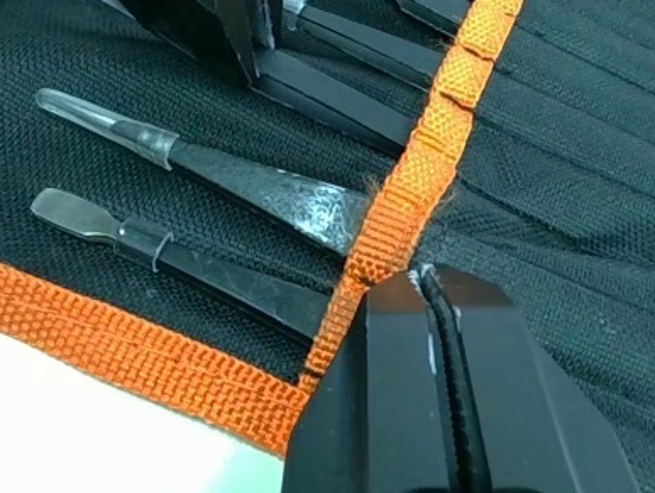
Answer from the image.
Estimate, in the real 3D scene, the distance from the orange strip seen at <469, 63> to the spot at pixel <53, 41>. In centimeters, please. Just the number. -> 8.4
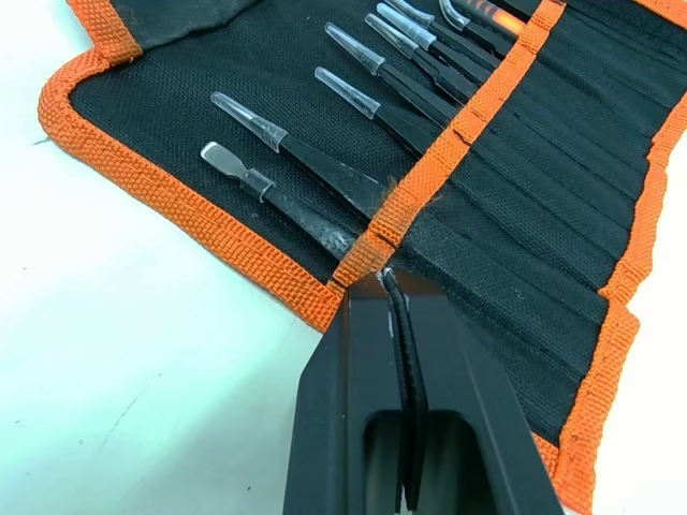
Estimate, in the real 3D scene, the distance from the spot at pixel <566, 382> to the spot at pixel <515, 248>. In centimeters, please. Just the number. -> 3.9
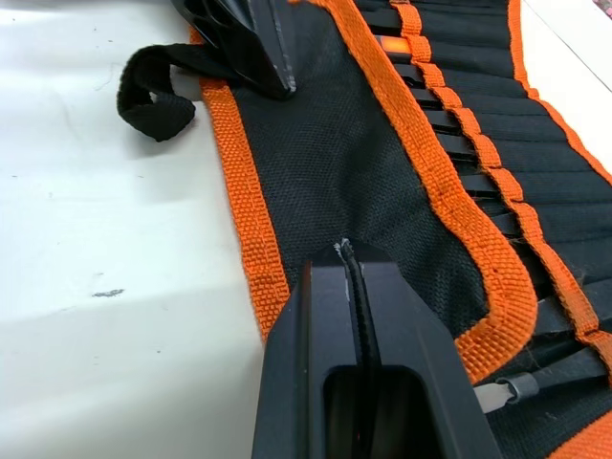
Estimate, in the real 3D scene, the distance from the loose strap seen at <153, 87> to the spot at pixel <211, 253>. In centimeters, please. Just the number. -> 5.5
